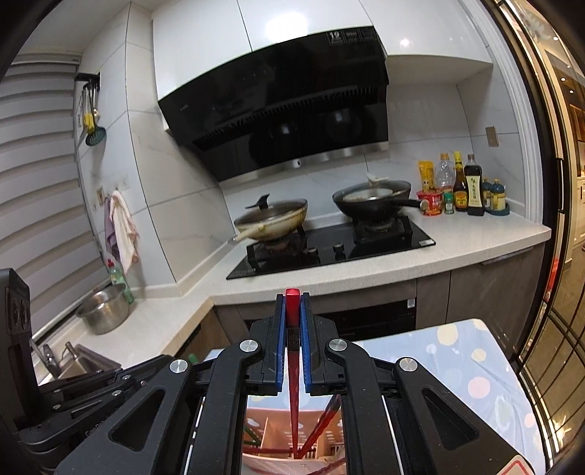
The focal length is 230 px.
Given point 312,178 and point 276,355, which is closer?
point 276,355

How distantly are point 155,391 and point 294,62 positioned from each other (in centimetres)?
87.0

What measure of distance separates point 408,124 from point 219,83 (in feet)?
2.943

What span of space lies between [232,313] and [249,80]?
2.760 feet

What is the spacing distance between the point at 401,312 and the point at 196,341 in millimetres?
654

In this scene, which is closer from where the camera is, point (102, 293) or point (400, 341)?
point (400, 341)

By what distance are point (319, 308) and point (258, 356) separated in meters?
0.636

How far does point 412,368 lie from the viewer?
61mm

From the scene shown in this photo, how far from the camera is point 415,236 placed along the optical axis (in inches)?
28.53

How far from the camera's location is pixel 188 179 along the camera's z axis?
0.926 metres

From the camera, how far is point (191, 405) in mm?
55

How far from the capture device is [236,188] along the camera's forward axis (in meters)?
1.195

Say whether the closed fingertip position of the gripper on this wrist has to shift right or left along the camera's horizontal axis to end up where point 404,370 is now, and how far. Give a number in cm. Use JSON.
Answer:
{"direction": "right", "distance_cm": 3.6}

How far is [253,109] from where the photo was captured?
28.76 inches

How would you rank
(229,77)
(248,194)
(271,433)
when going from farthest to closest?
(248,194) → (229,77) → (271,433)

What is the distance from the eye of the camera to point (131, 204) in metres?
0.681

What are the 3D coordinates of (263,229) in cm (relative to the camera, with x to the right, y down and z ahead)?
(-11.2, -6.0, 82.2)

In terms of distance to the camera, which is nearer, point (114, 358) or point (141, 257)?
point (114, 358)

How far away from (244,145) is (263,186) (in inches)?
10.37

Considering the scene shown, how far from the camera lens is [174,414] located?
44 millimetres

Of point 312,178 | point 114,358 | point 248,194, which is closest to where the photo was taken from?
point 114,358

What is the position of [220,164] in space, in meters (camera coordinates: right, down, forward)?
(-0.368, -0.404, 1.043)

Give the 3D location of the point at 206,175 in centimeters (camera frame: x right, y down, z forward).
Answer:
(-45.3, -36.3, 106.9)

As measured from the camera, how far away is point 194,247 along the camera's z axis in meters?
0.913

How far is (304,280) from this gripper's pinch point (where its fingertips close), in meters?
0.550

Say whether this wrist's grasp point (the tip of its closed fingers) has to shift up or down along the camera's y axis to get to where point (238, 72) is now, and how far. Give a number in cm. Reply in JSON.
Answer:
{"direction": "up", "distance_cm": 65.8}

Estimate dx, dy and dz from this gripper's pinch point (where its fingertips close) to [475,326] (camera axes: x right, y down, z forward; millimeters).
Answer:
(397, 140, 227)
